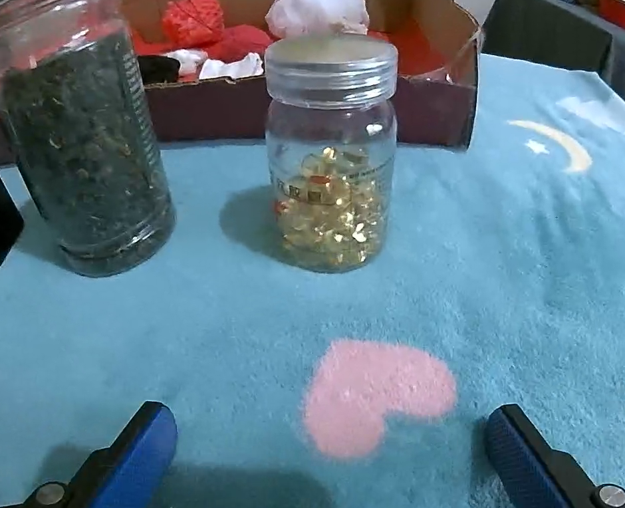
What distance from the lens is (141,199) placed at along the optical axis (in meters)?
0.148

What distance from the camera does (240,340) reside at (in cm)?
13.1

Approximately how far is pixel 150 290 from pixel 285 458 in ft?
0.273

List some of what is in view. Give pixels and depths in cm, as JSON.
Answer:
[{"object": "short jar", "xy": [332, 150], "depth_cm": 12.0}, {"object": "tall jar", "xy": [80, 124], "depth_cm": 11.4}, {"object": "teal table", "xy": [598, 283], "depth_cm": 14.2}]

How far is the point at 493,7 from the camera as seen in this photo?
3.384 ft

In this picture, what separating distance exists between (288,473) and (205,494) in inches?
0.94

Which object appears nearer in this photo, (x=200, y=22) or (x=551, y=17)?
(x=200, y=22)

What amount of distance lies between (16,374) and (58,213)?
6.3 cm

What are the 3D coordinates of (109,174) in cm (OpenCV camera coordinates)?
(-7.2, -2.9, 13.1)

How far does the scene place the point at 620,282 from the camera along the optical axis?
142 mm

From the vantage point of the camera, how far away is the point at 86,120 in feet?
0.378

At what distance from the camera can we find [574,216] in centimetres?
17.4

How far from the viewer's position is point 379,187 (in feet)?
0.459

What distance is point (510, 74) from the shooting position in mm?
330

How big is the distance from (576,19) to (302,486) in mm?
888

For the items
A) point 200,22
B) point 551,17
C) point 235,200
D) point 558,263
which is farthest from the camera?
point 551,17

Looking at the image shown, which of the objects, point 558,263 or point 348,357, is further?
point 558,263

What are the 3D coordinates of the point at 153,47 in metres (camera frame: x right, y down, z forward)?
(-0.182, -0.241, 0.406)
